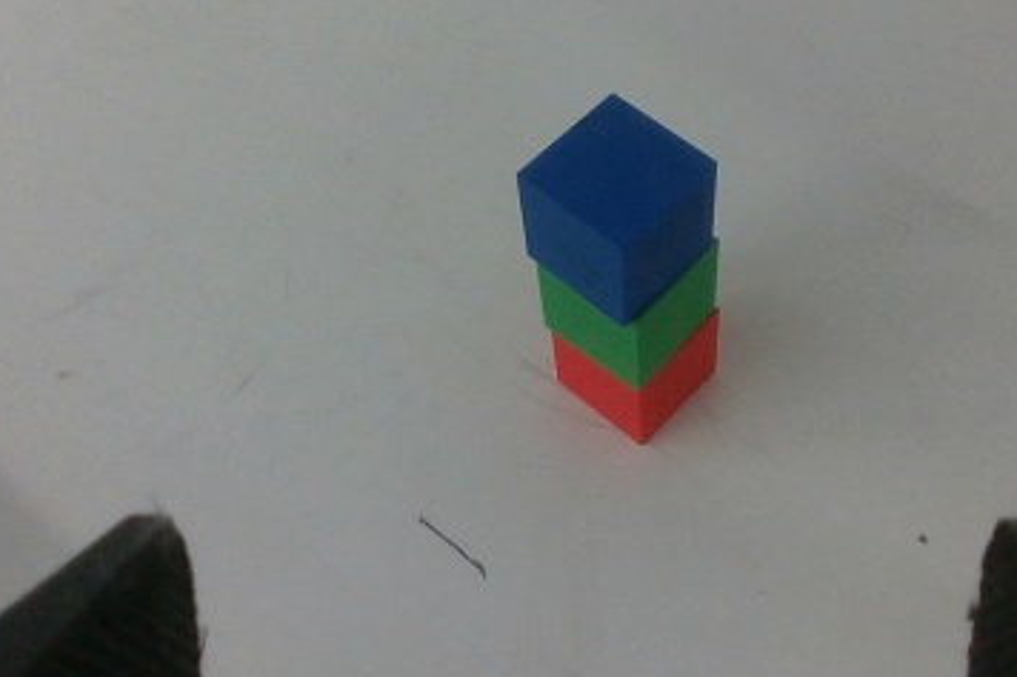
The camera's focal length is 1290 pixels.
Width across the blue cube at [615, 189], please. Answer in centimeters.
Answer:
Maybe 7 centimeters.
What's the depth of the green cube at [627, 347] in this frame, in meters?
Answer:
It's roughly 0.48 meters from the lens.
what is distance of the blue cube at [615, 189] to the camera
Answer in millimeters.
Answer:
Somewhere near 438 millimeters.
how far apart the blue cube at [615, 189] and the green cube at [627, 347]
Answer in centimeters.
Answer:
Straight line: 7 centimeters.
